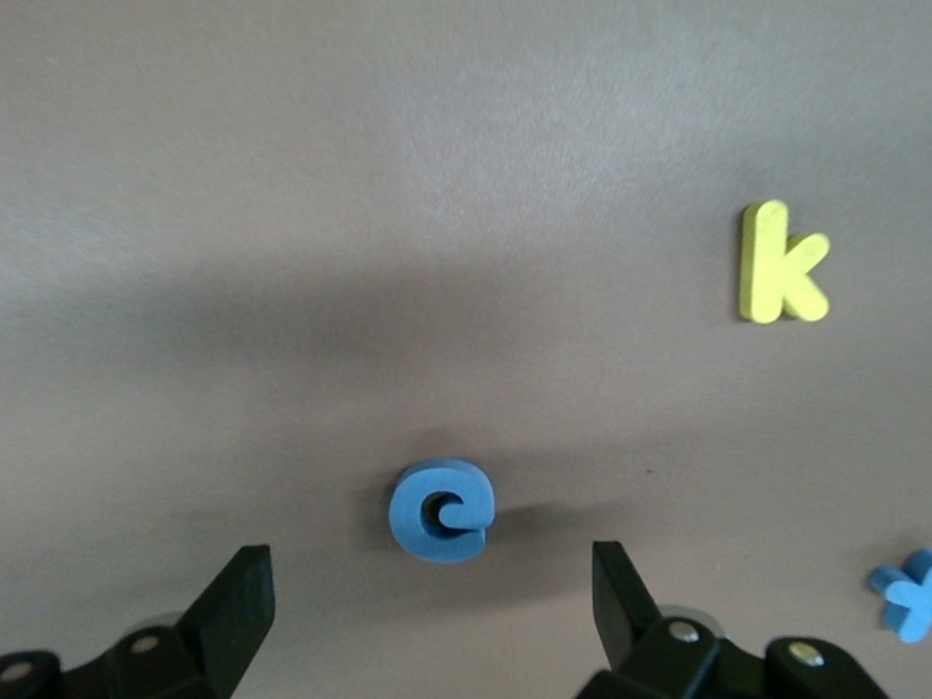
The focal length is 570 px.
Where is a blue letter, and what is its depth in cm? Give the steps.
Location: (441, 510)
Endpoints: (388, 511), (494, 511)
Size in the image = 494 - 388 = 106 px
Actual size ≈ 3.2 cm
Distance from the camera = focal length · actual size / size in the image = 570 · 3.2 / 106 = 17.2 cm
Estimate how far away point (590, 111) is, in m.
0.15
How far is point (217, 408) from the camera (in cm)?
16.8
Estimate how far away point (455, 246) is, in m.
0.16
